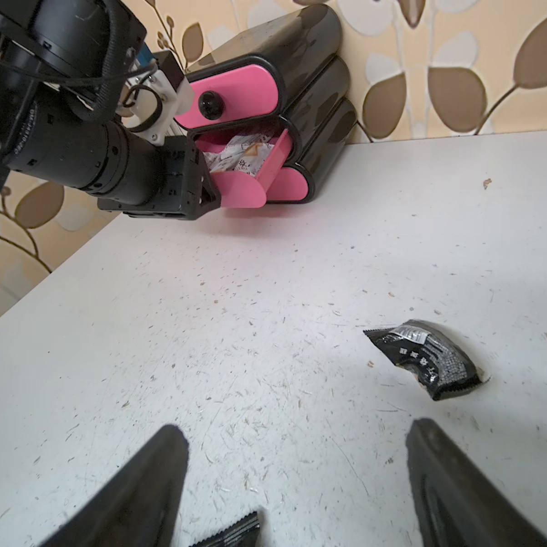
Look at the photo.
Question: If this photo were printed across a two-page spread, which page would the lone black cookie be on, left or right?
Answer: Right

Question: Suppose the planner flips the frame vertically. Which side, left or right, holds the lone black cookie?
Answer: Right

